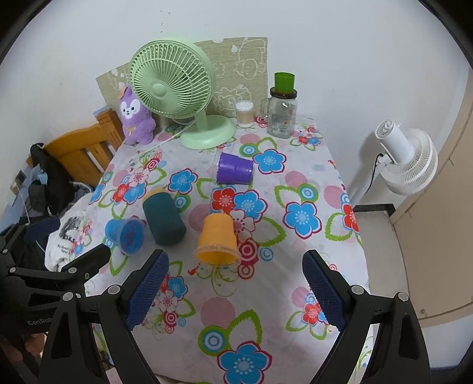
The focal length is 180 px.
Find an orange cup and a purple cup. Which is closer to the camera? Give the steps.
Orange cup: pixel (217, 250), depth ≈ 25.3 cm
Purple cup: pixel (233, 169), depth ≈ 36.9 cm
Comparison: 25.3 < 36.9
Closer to the camera: orange cup
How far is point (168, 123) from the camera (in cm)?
60.7
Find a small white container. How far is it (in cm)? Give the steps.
Pixel: (244, 108)
Edge pixels: (235, 114), (254, 114)
Apparent size = 254 - 235 = 19 px
Physical size ≈ 5.6 cm
Distance = focal length * physical size / apparent size = 180 * 5.6 / 19 = 53.1 cm
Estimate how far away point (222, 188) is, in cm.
41.0
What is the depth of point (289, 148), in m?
0.47
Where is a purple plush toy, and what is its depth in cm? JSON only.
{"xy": [138, 124], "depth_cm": 49.8}
